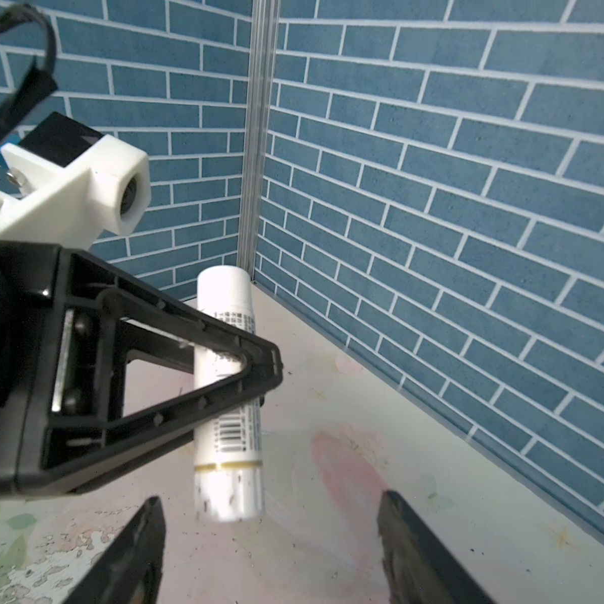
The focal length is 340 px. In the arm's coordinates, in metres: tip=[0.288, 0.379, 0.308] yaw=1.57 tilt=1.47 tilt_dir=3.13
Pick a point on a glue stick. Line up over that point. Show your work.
Glue stick: at (229, 444)
Going straight down, the gripper lands: below the image
Gap right in the image ~ -0.011 m
Gap up in the image ~ 0.024 m
Image right, in the arm's axes = (cos(yaw), sin(yaw)) = (cos(1.57), sin(1.57)) = (0.001, 1.000)
Image up, in the arm's axes = (-sin(yaw), cos(yaw)) = (-1.000, 0.001)
Move = gap right * image right + gap up * image up = -0.011 * (0.001, 1.000) + 0.024 * (-1.000, 0.001) = (-0.024, -0.011) m
New position = tip + move = (0.288, 0.379) + (-0.024, -0.011) = (0.264, 0.368) m
Distance to move = sqrt((-0.024)**2 + (-0.011)**2) = 0.026 m
Lined up before moving (within 0.02 m)? 0.026 >= 0.02, so no
